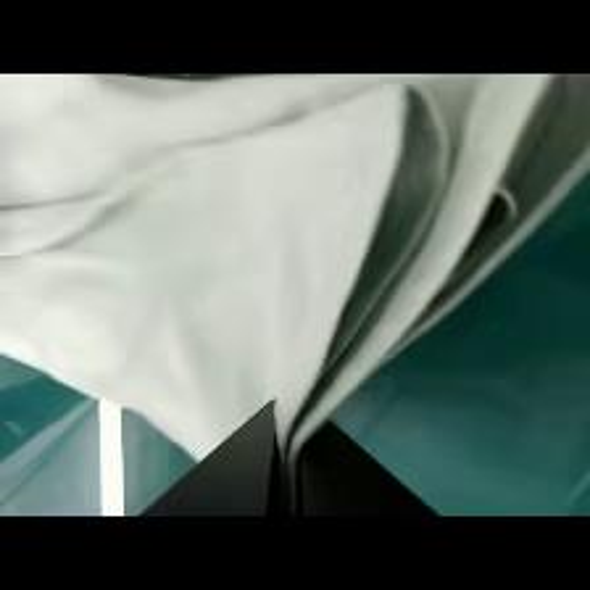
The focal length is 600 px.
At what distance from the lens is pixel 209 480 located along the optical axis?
0.117 metres

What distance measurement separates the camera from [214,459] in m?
0.126

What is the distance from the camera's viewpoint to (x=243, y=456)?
0.128 meters
